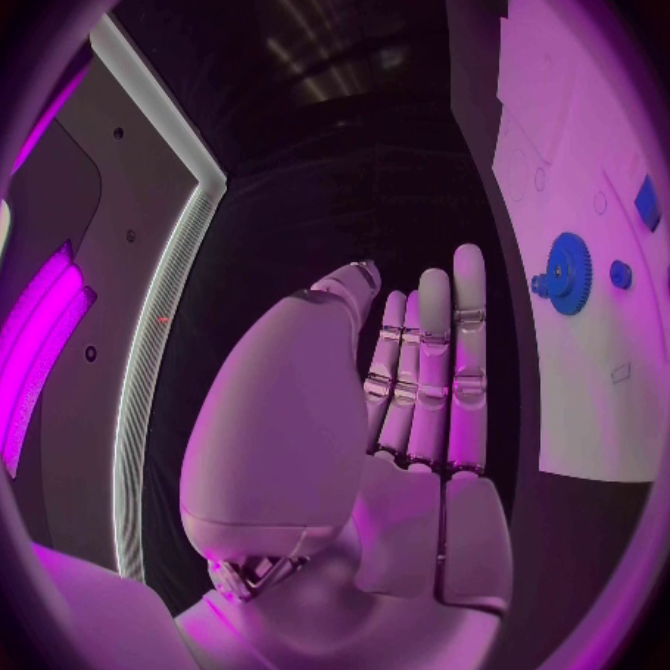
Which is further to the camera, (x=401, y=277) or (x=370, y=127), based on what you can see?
(x=370, y=127)

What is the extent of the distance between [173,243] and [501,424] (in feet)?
6.491

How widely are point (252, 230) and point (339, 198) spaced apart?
0.545 m

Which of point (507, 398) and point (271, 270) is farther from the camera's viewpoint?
point (271, 270)

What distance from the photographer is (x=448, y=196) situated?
29.78 inches

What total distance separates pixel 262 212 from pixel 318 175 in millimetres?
382

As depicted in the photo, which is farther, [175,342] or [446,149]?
[175,342]

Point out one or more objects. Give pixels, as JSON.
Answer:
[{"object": "gear", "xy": [567, 264]}]

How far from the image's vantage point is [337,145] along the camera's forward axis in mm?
1075

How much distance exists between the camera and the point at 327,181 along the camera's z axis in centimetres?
100.1

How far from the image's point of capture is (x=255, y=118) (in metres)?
1.054

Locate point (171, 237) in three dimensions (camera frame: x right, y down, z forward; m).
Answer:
(-1.204, -0.577, 1.137)

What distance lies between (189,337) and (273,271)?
2.183 feet

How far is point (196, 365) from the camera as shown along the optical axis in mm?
979

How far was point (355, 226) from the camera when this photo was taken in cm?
85.9

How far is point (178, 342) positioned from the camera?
1.095 meters

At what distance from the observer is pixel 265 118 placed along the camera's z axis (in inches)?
41.96

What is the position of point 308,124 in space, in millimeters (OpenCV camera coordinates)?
(-185, -1182, 1120)
